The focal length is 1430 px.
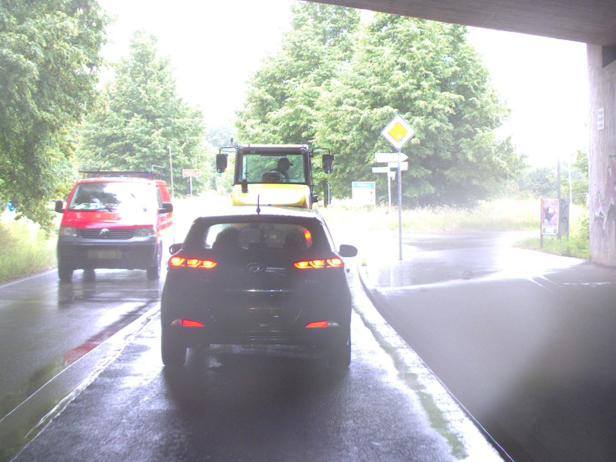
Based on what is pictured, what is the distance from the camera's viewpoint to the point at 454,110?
197 feet

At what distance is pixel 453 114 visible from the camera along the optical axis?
60.1 meters

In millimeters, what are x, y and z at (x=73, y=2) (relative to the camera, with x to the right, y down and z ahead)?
(-4507, -4363, 27482)

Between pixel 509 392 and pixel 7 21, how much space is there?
17569 millimetres

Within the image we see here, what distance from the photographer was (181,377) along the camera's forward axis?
40.2 ft

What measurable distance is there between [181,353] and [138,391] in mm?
840

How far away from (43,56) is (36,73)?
1202 mm

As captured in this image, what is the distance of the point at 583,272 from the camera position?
84.5 feet

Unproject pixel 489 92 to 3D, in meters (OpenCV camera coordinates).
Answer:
(7.83, -5.91, 61.89)

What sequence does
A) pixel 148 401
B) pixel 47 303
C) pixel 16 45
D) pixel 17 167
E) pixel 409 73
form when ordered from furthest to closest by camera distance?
pixel 409 73 → pixel 17 167 → pixel 16 45 → pixel 47 303 → pixel 148 401

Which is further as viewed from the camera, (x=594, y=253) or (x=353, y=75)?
(x=353, y=75)

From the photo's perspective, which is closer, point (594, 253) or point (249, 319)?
point (249, 319)

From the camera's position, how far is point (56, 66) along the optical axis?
2816 centimetres

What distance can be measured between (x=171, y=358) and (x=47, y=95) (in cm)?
1885

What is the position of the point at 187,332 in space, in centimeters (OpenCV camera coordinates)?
(-103, 86, 1223)

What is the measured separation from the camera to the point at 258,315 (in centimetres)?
1215

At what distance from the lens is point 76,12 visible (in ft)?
96.4

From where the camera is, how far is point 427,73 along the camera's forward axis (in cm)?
6074

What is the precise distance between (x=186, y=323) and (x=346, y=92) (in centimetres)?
5116

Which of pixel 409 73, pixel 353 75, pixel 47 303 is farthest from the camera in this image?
pixel 353 75

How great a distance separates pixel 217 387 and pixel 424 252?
66.1ft

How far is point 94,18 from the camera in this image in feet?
99.4

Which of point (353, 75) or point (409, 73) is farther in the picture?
point (353, 75)
